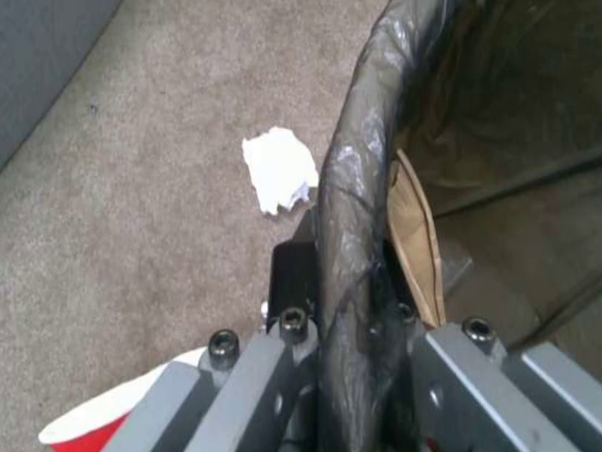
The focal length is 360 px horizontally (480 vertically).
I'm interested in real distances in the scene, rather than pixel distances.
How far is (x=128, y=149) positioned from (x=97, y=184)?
0.06 meters

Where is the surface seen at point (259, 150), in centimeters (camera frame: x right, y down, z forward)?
(-6.1, -8.3, 52.4)

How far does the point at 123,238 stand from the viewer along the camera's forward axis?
45.9 cm

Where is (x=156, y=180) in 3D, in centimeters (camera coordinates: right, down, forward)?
(-20.2, -4.7, 49.6)

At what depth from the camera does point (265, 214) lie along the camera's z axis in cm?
49.7

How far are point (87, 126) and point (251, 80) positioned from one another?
0.25 meters

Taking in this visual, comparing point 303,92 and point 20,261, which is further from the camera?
point 303,92

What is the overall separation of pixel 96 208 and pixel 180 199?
0.11m

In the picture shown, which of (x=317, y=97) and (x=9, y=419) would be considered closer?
(x=9, y=419)

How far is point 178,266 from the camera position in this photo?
1.493 feet

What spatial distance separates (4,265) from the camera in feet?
1.38

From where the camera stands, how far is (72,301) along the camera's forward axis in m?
0.42

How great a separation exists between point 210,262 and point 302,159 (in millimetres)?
165

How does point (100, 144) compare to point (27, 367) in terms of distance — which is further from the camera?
point (100, 144)

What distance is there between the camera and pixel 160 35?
59.5 cm

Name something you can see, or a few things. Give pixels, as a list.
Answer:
- trash bin (355, 196)

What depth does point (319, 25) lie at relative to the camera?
67.0 cm

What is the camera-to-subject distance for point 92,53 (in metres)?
0.55
